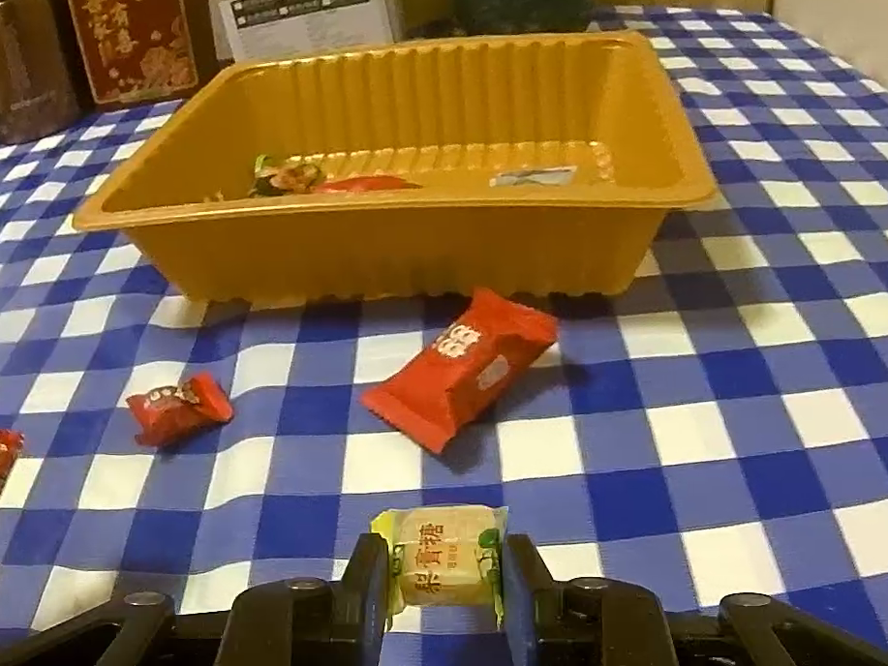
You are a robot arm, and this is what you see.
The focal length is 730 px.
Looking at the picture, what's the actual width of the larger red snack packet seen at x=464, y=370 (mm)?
About 31 mm
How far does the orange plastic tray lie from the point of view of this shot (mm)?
About 435 mm
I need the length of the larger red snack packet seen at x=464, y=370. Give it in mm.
About 67 mm
